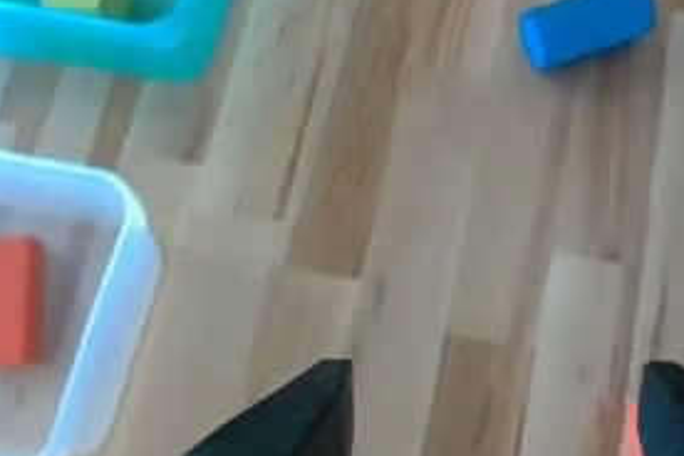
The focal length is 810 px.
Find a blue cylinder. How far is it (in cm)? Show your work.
Pixel: (598, 18)
Endpoints: (523, 44), (652, 1)
Span in pixels = √((652 - 523)² + (44 - 1)²) = 136 px
True span ≈ 6.7 cm
Distance = focal length × true span / span in pixels = 810 × 6.7 / 136 = 39.9 cm
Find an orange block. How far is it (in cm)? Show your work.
Pixel: (3, 328)
Endpoints: (3, 239), (3, 368)
Span in pixels = 368 - 239 = 129 px
True span ≈ 6.0 cm
Distance = focal length × true span / span in pixels = 810 × 6.0 / 129 = 37.7 cm
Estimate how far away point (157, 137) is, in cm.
40.5
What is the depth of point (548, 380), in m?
0.369
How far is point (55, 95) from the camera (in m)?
0.412
